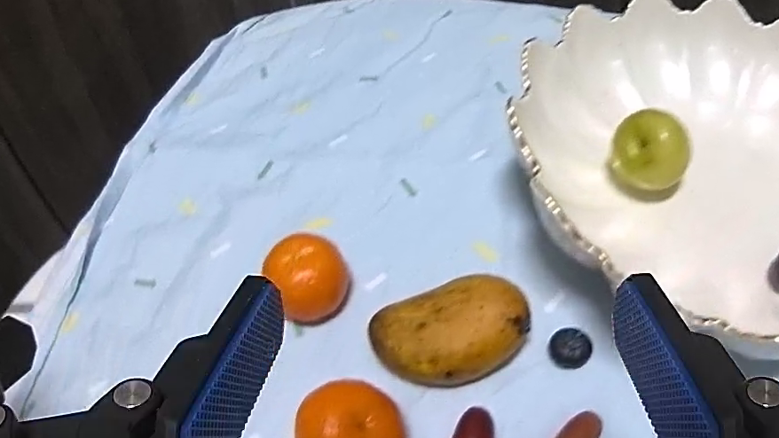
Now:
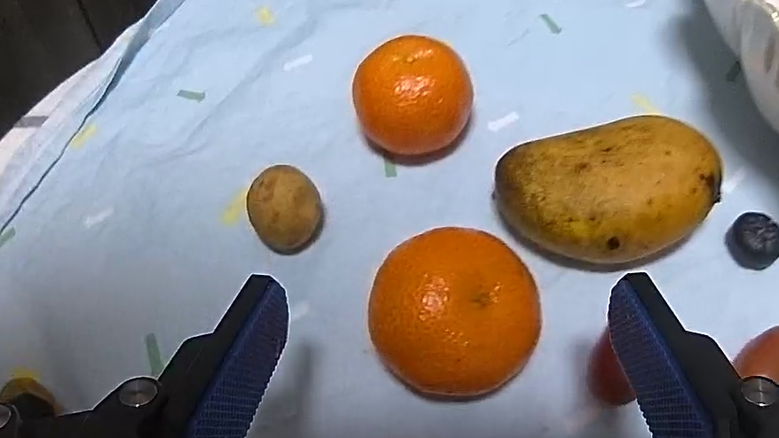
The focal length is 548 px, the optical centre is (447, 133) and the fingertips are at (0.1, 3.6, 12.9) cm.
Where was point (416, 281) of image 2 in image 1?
[318, 419]
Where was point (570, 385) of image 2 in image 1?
out of view
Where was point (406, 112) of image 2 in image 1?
[301, 294]
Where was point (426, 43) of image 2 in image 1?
[308, 240]
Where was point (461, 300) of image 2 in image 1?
[347, 427]
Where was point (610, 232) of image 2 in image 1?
[446, 368]
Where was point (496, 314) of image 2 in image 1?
[372, 433]
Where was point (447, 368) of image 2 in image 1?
out of view
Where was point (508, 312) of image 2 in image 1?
[381, 431]
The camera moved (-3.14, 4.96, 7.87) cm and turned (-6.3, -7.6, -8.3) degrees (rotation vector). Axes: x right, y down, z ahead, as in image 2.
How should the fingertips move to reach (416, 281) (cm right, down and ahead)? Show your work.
In image 1: (318, 419)
Lens distortion: too large to triangulate
Depth by eye ≈ 13.4 cm
Right of the camera = (x - centre x) · depth / focal length = (416 - 447) · 13.4 / 548 = -0.8 cm
Down from the camera = (y - centre y) · depth / focal length = (281 - 133) · 13.4 / 548 = 3.6 cm
From the fingertips = (right, down, depth) - fingertips = (-0.8, 3.6, 13.4) - (0.1, 3.6, 12.9) = (-0.9, 0.0, 0.5) cm
Between the fingers? yes
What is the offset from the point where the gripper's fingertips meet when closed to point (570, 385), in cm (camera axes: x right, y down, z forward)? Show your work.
In image 1: out of view, so can't triangulate
Depth by eye ≈ 14.5 cm
Right of the camera ≈ 3.6 cm
Down from the camera ≈ 7.3 cm
From the fingertips = (right, down, depth) - fingertips = (3.6, 7.3, 14.5) - (0.1, 3.6, 12.9) = (3.5, 3.7, 1.6) cm
Between the fingers? no
